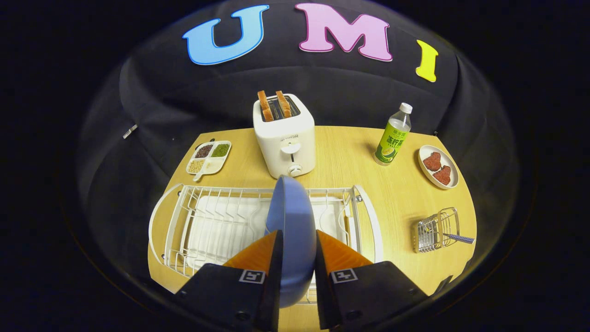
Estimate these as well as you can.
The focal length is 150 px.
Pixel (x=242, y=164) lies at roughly 422 millimetres from the camera.
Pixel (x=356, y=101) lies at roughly 502 millimetres from the camera.
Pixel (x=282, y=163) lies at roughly 339 millimetres from the camera.
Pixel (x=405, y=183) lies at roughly 361 millimetres from the camera.
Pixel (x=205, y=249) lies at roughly 249 millimetres from the camera.
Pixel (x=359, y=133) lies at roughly 515 millimetres from the camera.
